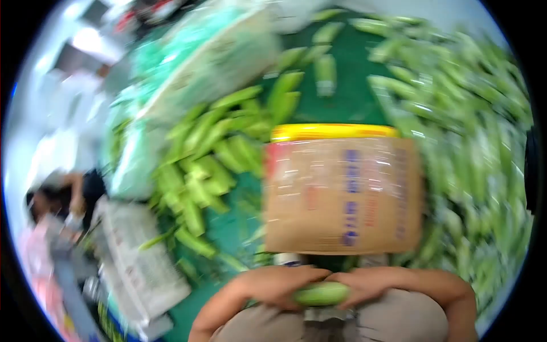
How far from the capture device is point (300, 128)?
1.935 ft

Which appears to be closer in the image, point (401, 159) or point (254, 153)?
point (401, 159)

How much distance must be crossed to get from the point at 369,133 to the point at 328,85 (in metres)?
0.295

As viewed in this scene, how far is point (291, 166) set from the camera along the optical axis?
0.443 meters

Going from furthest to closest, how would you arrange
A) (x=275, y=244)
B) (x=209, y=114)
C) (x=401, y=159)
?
(x=209, y=114) > (x=275, y=244) > (x=401, y=159)

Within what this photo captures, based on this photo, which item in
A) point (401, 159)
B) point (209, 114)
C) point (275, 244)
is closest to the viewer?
point (401, 159)

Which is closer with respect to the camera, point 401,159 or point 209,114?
point 401,159

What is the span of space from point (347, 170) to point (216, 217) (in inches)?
21.85

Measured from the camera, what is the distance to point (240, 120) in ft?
2.247

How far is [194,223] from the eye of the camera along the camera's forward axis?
0.707m

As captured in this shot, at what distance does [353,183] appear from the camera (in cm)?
39.1

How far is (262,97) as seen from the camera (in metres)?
0.695

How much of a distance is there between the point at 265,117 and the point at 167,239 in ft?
2.602

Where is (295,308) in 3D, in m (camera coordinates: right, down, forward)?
(0.046, 0.269, 0.264)

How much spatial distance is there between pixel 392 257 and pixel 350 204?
312 millimetres

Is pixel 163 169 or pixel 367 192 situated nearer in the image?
pixel 367 192

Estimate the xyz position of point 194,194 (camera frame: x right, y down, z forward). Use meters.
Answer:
(-0.336, 0.100, 0.705)

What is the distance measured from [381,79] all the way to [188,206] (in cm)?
98.2

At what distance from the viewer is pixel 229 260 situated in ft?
2.221

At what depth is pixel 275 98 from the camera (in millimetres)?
688

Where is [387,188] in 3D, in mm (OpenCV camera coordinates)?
(282, 41, 358)

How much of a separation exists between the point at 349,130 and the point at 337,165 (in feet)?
0.645

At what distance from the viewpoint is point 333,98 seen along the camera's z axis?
2.084 ft
